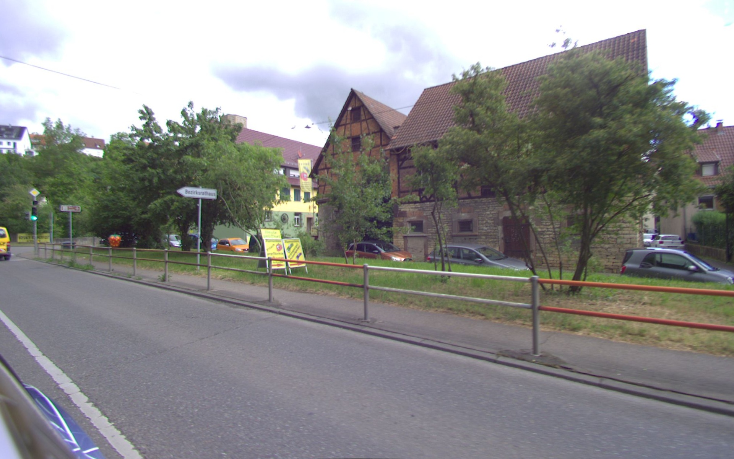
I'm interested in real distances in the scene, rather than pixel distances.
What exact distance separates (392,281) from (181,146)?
43.8 feet

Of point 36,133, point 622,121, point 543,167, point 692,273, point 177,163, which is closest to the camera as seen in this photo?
point 622,121

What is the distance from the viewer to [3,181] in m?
49.3

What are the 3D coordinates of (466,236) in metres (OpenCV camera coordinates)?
(5.57, 0.45, 20.20)

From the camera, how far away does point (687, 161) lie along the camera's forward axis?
5379 mm

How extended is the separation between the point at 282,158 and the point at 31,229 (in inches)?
1748

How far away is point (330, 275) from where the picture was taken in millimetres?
10739

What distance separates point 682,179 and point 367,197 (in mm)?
7291

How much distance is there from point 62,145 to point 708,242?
262 ft

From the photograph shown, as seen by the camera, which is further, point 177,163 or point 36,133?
point 36,133

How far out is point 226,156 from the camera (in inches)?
639

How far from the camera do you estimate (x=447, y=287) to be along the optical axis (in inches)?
335

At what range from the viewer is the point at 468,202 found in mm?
20151

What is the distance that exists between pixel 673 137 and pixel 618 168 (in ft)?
2.46

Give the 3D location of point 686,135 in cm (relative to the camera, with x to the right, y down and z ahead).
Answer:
(488, -135, 572)

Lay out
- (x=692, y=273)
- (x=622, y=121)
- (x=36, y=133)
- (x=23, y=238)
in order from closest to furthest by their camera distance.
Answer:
(x=622, y=121) → (x=692, y=273) → (x=23, y=238) → (x=36, y=133)

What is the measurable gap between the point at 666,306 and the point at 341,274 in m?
7.30

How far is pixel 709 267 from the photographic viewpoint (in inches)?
384

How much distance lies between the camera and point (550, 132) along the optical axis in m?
6.86

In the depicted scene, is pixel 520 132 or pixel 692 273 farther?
pixel 692 273

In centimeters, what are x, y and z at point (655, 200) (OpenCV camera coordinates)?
(495, -45, 643)

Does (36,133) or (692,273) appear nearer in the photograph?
(692,273)

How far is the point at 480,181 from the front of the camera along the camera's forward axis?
8479mm
